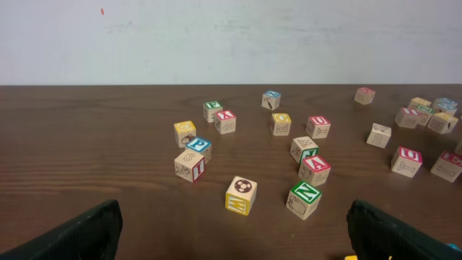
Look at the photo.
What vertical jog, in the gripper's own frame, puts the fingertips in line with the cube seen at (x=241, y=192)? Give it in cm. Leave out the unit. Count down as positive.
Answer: 11.5
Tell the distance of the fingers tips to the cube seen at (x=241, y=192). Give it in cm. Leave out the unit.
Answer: 18.5
